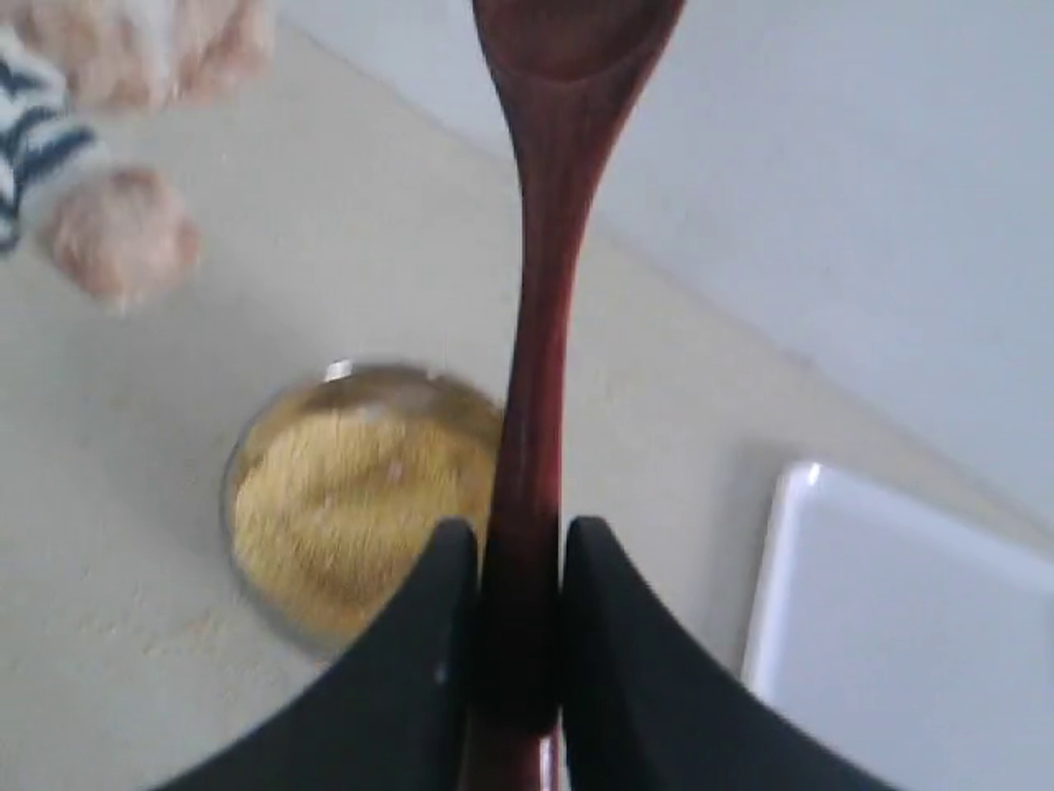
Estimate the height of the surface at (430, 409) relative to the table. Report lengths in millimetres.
About 47 mm.
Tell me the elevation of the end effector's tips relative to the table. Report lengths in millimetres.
About 255 mm.
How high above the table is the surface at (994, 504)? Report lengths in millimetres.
About 0 mm.
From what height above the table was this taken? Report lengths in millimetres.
About 363 mm.
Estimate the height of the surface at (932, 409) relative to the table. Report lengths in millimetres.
About 24 mm.
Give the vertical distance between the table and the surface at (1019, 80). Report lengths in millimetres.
About 215 mm.
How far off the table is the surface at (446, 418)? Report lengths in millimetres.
About 47 mm.
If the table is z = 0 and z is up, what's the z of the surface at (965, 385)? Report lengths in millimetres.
About 51 mm.
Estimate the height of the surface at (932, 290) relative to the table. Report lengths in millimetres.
About 94 mm.
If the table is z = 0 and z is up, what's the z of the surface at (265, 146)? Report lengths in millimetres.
About 0 mm.
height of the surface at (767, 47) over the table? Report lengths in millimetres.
About 175 mm.
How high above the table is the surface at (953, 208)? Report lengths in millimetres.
About 143 mm.
